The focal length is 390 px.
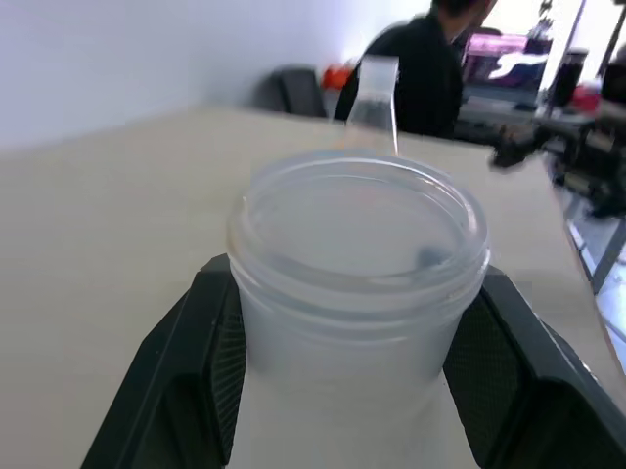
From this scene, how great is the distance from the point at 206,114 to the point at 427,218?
2.641 ft

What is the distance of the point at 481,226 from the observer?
75mm

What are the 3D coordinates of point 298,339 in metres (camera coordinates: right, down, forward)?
(-0.002, 0.018, 0.067)

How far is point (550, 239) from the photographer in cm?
42.4

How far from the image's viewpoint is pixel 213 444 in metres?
0.07

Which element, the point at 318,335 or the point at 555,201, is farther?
the point at 555,201

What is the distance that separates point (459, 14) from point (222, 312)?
1.19 metres

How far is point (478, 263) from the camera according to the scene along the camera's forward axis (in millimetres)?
69

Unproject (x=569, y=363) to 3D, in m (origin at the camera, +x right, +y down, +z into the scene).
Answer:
(0.041, 0.021, 0.061)

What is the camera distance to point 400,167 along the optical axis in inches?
3.53

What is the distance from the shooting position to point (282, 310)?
6.5 cm

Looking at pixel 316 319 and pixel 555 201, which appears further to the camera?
pixel 555 201

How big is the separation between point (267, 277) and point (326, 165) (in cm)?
3.7

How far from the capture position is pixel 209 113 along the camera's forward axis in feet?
2.66

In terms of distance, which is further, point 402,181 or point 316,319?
point 402,181

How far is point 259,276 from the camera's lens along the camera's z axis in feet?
0.21

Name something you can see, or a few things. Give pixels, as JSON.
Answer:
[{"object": "bottle", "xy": [360, 282]}]

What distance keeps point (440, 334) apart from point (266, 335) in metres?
0.03
